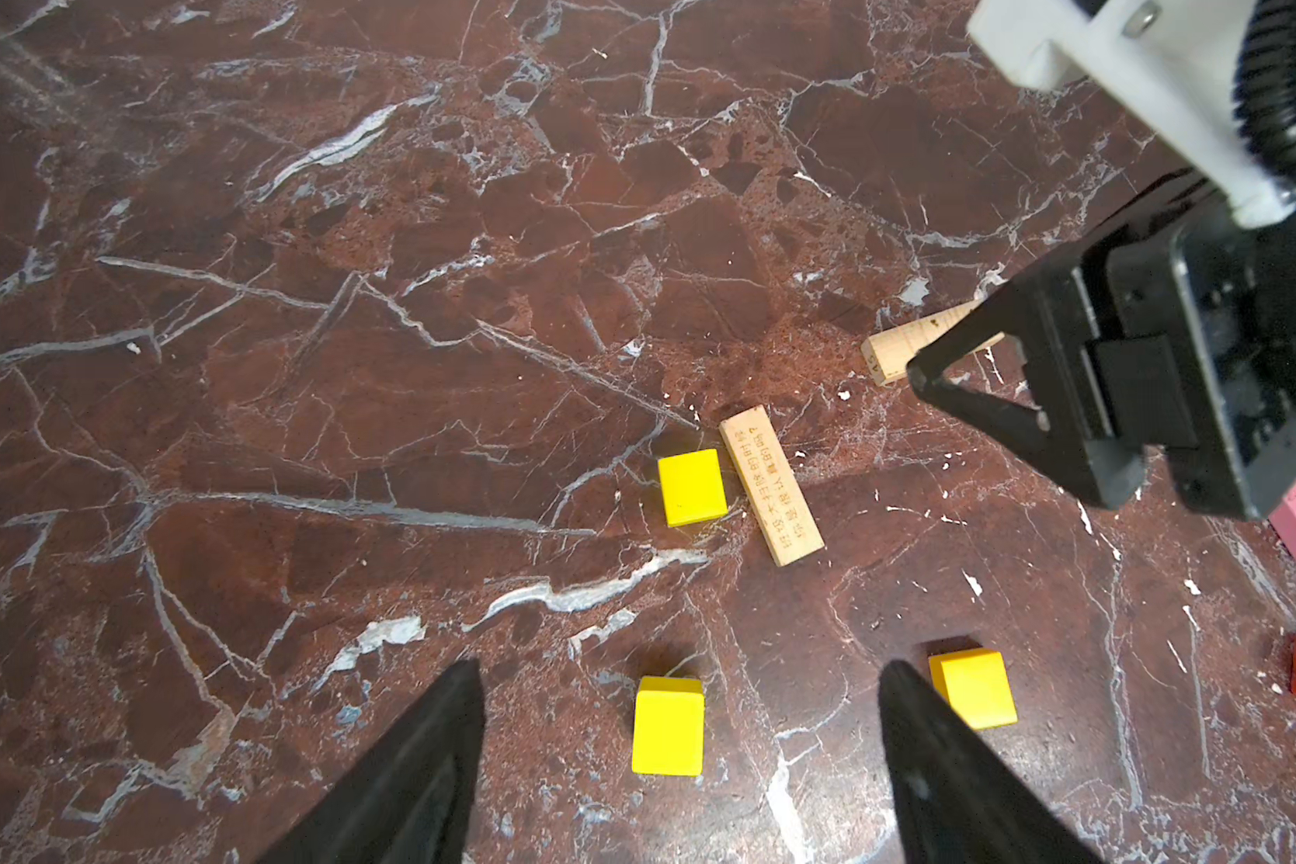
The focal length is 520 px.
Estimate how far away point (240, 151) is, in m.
0.332
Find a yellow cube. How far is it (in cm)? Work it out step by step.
Pixel: (672, 700)
Edge pixels: (634, 724), (703, 728)
Span in the image = √((703 − 634)² + (728 − 724)²) = 69 px
Actual span ≈ 3.0 cm
Distance from the camera = focal length × actual span ÷ span in the image = 520 × 3.0 ÷ 69 = 22.6 cm
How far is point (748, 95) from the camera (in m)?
0.355
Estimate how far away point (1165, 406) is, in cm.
12.2
